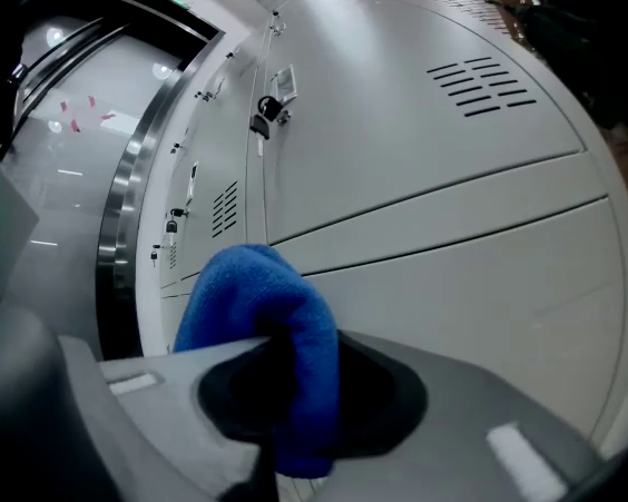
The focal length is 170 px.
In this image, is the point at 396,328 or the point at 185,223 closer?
the point at 396,328

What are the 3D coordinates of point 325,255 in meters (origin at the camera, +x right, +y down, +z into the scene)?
(0.008, 0.003, 0.116)

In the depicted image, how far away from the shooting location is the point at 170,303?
0.352m

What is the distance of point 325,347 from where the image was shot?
0.276 feet

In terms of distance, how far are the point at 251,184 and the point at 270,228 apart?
0.226 ft

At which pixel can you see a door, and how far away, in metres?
(435,185), 0.080 metres

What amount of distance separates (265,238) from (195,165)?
361 millimetres

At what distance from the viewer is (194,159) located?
0.352 meters

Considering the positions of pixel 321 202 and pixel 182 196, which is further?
pixel 182 196

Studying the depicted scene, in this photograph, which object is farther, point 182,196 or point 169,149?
point 169,149

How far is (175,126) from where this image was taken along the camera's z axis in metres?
0.611

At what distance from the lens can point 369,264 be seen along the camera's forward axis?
99 mm

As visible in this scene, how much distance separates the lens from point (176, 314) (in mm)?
319

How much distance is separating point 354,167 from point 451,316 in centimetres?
11.0

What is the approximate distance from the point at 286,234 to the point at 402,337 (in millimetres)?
111

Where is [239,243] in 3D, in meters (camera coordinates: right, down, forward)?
(-0.081, -0.008, 0.176)

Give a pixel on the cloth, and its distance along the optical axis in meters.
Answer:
(274,330), 0.087 meters

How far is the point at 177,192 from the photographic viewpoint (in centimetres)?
41.5

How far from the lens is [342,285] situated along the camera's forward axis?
0.353ft
